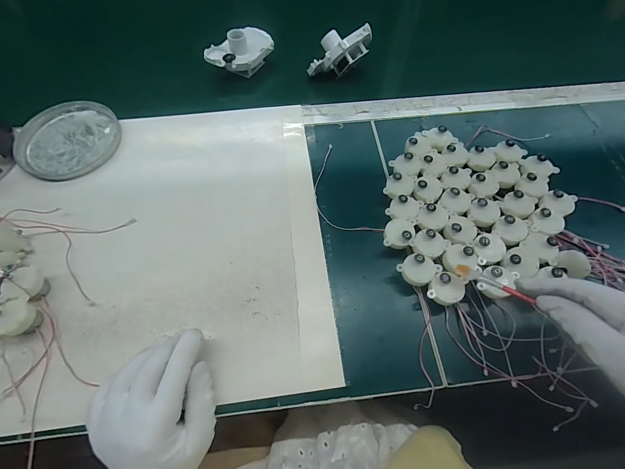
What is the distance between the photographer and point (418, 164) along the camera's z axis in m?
0.372

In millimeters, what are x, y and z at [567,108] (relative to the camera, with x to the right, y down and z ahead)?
(378, -186, 451)

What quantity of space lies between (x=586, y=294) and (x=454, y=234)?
12.0cm

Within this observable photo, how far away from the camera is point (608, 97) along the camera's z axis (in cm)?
45.5

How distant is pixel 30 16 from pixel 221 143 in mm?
918

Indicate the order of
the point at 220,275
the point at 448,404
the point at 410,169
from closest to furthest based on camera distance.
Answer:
the point at 220,275 → the point at 410,169 → the point at 448,404

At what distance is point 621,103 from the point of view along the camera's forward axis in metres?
0.451

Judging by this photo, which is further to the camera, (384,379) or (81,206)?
(81,206)

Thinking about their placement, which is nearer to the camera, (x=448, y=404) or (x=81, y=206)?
(x=81, y=206)

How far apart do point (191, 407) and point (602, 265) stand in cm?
43.5

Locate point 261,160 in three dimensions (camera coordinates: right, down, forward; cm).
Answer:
(-6.9, -9.9, 40.9)

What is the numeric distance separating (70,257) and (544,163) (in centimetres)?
56.6

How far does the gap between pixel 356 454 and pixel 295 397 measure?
114mm

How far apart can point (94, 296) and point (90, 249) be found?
58 millimetres

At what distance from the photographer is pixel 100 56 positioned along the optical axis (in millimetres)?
644

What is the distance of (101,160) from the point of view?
1.325 ft

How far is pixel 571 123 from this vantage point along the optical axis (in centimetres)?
43.6

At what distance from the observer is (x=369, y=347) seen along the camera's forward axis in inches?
11.88

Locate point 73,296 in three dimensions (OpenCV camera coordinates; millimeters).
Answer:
(-254, 66, 322)

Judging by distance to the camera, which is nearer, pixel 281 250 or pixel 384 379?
pixel 384 379

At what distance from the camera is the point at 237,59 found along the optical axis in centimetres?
46.0

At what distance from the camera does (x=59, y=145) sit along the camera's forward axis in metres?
0.419

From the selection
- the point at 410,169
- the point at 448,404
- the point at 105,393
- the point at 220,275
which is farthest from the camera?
the point at 448,404
